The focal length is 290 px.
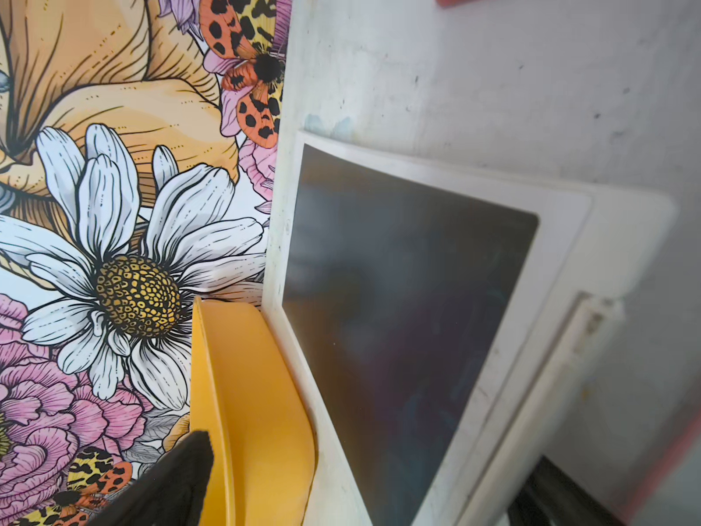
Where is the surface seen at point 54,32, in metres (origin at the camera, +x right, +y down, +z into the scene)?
(-0.239, -0.174, 0.248)

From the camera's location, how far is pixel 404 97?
147 mm

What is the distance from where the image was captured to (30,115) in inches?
10.05

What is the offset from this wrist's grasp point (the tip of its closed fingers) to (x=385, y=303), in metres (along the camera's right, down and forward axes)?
(0.016, -0.036, 0.049)

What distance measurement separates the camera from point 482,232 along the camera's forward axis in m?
0.098

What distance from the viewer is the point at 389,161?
0.147 metres

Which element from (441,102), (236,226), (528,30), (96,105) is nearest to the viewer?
(528,30)

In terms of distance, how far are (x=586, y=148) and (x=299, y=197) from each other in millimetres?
197

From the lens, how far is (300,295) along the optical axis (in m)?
0.242

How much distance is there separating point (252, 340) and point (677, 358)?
28.4 cm

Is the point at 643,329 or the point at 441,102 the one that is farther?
the point at 441,102

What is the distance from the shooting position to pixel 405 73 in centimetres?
14.7

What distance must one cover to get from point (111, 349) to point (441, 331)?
0.396 metres

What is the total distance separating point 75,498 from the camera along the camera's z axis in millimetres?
380

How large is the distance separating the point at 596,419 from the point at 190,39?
38.5 cm

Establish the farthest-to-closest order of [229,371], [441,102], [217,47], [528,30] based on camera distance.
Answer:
[217,47] > [229,371] > [441,102] > [528,30]

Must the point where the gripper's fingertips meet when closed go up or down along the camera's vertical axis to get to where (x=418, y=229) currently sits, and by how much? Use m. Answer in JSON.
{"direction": "up", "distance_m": 0.067}

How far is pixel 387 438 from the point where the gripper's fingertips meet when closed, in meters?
0.055

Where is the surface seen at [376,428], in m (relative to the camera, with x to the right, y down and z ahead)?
(0.013, 0.079, 0.148)

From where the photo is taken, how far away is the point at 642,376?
7.5 centimetres

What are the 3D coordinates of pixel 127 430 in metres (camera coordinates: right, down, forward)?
(-0.295, 0.206, 0.383)

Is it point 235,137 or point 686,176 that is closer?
point 686,176

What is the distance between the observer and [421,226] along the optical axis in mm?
123

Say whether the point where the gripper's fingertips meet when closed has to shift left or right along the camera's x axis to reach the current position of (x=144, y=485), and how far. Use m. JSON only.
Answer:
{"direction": "left", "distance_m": 0.050}

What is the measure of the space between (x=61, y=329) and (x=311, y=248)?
30.2cm

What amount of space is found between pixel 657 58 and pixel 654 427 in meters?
0.085

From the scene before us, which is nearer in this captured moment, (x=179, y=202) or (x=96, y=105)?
(x=96, y=105)
